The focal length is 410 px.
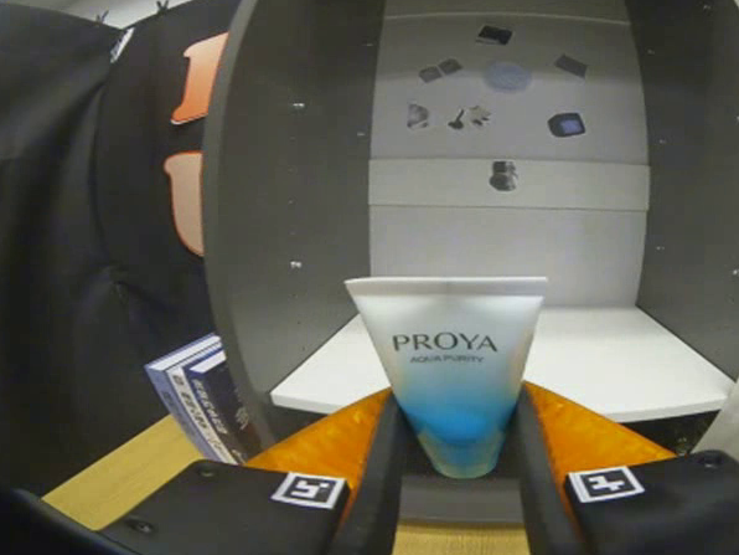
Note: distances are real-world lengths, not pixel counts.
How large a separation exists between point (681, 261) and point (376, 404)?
0.370 meters

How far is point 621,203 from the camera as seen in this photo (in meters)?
0.438

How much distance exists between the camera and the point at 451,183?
0.500 meters

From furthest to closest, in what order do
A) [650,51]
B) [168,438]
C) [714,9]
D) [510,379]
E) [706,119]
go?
1. [168,438]
2. [650,51]
3. [706,119]
4. [714,9]
5. [510,379]

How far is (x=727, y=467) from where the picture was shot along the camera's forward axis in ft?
0.181

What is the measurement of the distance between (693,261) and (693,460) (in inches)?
13.34

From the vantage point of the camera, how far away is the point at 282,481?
8.2 centimetres

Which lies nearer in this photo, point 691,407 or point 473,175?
point 691,407

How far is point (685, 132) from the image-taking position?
0.963 feet

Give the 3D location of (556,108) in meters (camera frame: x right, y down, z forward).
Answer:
(0.233, -0.251, 0.441)

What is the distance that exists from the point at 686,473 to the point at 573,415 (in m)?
0.051

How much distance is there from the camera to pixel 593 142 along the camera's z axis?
43.6cm

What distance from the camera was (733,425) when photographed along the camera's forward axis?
18.2 centimetres

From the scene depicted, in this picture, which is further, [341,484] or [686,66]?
[686,66]

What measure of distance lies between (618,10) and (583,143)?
0.827ft

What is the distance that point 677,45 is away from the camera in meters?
0.262

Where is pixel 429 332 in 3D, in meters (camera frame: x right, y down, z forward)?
(0.016, 0.017, 0.107)

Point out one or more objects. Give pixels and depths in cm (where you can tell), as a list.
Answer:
- open cabinet (273, 160)
- tube (449, 365): 11.0 cm
- white shelf (620, 365): 29.0 cm
